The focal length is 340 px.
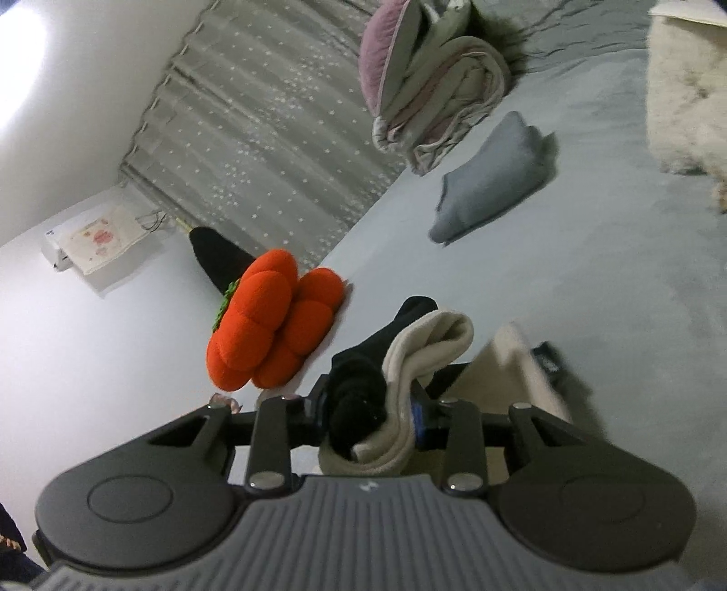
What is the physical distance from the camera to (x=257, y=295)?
2.170ft

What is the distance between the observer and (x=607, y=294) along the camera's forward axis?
18.5 cm

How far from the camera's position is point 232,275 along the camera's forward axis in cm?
244.9

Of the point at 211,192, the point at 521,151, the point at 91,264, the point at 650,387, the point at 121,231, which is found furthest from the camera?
the point at 211,192

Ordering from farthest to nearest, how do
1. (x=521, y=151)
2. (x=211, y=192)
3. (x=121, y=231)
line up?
(x=211, y=192)
(x=121, y=231)
(x=521, y=151)

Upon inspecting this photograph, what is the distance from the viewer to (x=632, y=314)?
158mm

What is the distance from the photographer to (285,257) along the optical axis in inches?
29.38

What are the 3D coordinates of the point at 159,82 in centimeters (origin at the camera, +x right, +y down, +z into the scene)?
(-171.0, -179.2, 194.0)

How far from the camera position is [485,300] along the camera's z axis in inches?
12.36

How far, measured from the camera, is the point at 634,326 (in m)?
0.152

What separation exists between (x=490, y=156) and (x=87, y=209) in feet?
9.556

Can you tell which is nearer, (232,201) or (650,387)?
(650,387)

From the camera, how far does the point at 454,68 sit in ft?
2.546

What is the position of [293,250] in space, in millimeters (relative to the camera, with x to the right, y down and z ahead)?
(-574, -396, 2551)

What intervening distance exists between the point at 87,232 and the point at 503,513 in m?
2.730

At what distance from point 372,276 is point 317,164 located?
5.867 feet

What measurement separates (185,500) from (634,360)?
20.1 centimetres

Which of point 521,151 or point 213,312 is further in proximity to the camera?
point 213,312

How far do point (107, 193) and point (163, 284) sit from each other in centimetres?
108.3

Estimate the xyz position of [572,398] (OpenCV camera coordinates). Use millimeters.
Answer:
(118, 55, 164)

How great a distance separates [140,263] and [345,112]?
184.4 centimetres

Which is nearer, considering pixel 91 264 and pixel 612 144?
pixel 612 144

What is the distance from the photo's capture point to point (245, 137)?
2.156 m
